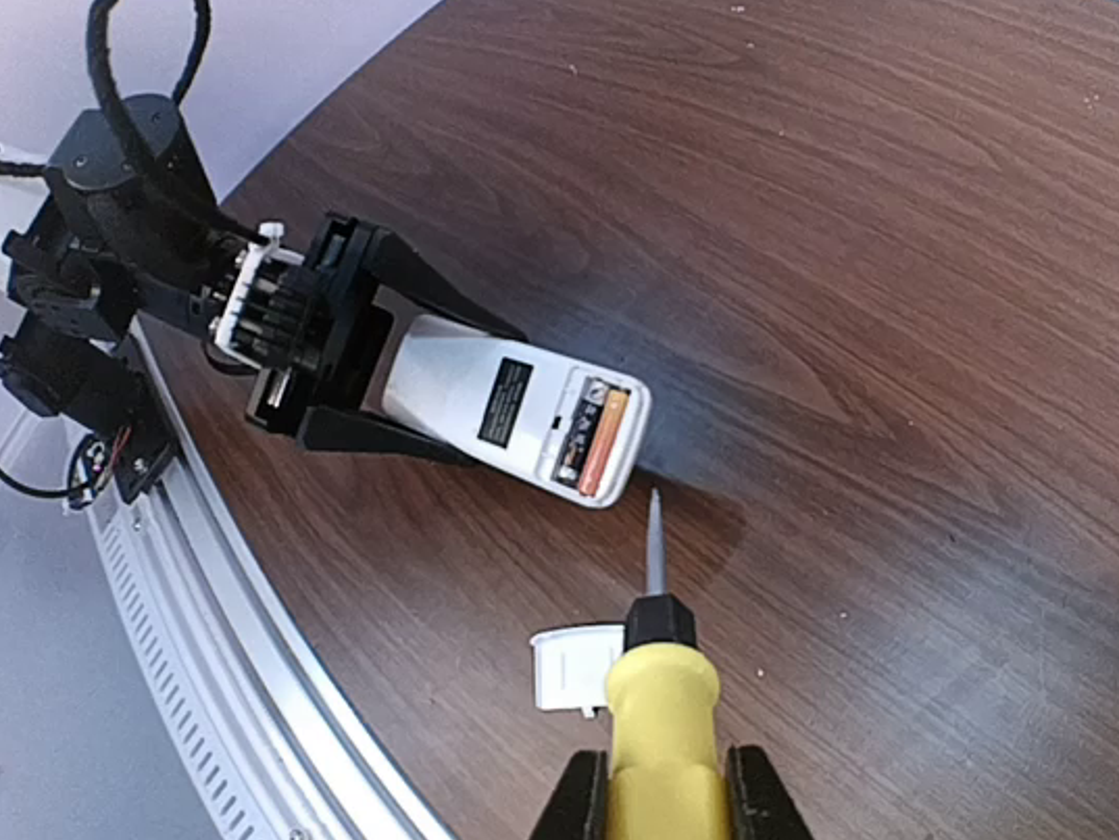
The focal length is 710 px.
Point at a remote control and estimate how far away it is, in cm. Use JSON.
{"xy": [501, 407], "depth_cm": 29.3}
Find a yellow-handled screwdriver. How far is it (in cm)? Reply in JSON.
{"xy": [657, 720], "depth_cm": 9.3}
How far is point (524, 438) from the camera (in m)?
0.286
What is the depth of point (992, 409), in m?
0.304
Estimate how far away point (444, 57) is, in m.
0.590
